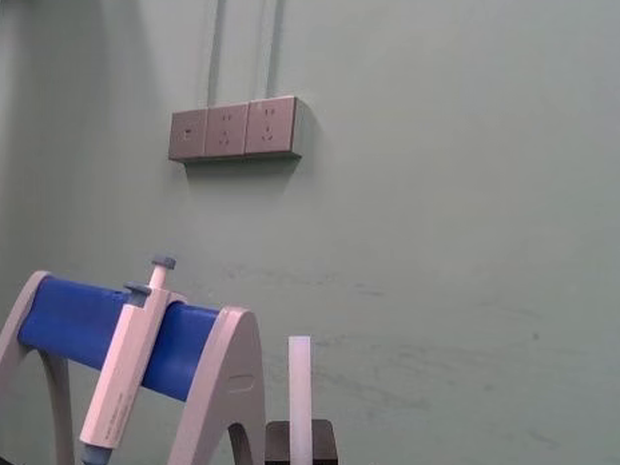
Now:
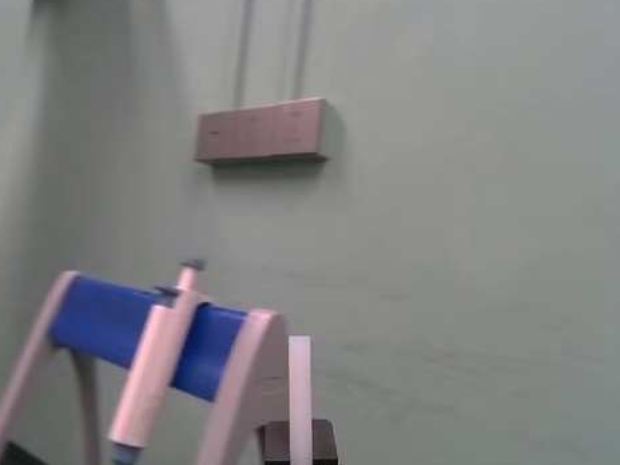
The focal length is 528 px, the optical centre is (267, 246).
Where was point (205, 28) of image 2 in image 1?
[177, 26]
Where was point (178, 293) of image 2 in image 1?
[149, 292]
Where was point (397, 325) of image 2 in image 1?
[370, 322]
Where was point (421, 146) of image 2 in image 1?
[393, 144]
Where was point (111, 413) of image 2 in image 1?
[83, 415]
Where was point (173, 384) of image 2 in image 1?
[143, 384]
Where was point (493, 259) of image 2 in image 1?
[463, 256]
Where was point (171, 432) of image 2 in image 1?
[147, 432]
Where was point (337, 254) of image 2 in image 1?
[311, 252]
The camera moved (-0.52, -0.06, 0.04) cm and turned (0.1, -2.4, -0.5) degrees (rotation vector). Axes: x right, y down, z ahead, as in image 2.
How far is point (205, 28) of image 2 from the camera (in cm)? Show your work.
Same point in image 1: (177, 26)
Lens distortion: small
Without the rotation = (177, 26) rotated by (-0.1, 2.4, 0.5) degrees = (202, 28)
Parallax in x = 202 - 205 = -3 px, too small to triangulate
Estimated depth ≈ 100.9 cm
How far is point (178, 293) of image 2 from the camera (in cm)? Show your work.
Same point in image 1: (149, 292)
Lens distortion: small
Without the rotation = (149, 292) rotated by (-0.1, 2.4, 0.5) degrees = (172, 292)
Parallax in x = 172 - 178 = -6 px, too small to triangulate
Estimated depth ≈ 39.3 cm
